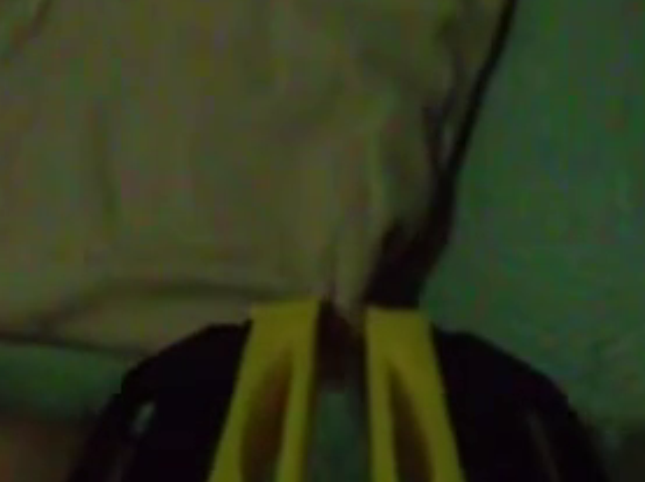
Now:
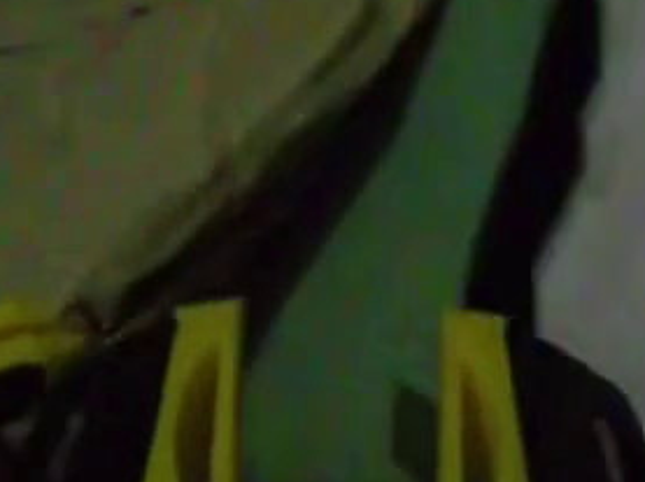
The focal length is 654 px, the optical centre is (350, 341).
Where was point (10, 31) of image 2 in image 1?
out of view
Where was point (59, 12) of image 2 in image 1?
out of view
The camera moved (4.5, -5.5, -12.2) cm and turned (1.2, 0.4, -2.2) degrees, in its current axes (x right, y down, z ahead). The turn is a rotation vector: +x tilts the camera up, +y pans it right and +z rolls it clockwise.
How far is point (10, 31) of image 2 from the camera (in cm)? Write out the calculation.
Match in image 1: out of view, so can't triangulate
Estimated depth: about 63.5 cm
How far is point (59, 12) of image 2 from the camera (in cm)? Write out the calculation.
Match in image 1: out of view, so can't triangulate
Estimated depth: about 60.3 cm
